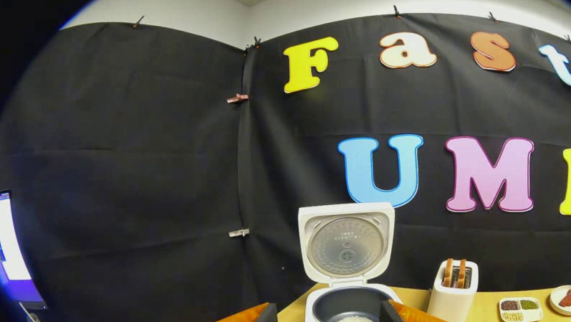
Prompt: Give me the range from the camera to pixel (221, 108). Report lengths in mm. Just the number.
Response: 1089

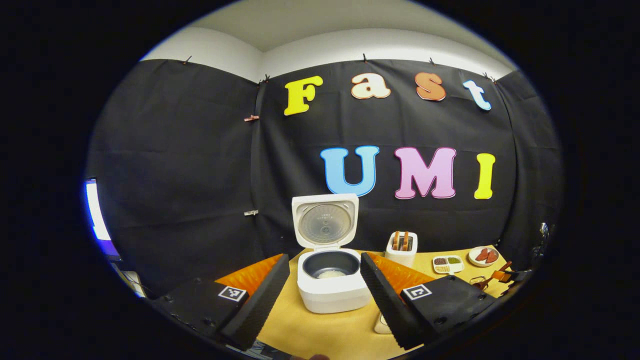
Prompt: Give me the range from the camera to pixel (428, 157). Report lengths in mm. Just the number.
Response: 700

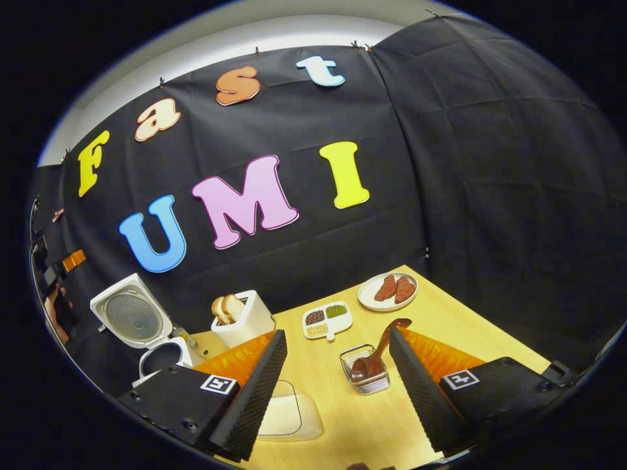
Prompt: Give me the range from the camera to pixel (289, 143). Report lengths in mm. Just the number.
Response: 735

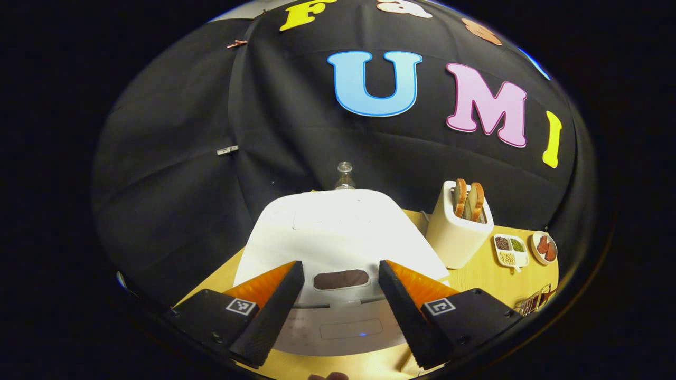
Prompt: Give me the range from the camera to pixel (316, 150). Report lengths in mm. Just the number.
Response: 621

